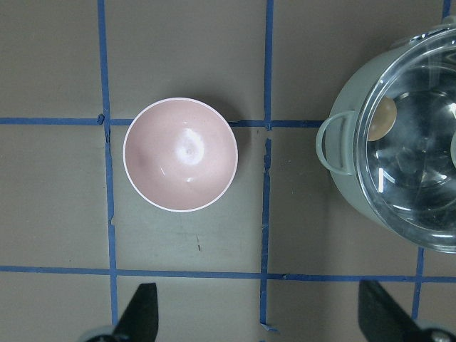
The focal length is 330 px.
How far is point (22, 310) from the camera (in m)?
0.539
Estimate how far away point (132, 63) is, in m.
0.477
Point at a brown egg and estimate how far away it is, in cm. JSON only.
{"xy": [385, 113], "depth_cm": 40.4}
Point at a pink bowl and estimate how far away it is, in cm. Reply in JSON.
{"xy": [181, 149], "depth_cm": 48.4}
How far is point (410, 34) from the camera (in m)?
0.459
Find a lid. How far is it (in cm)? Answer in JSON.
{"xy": [406, 125], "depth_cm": 43.8}
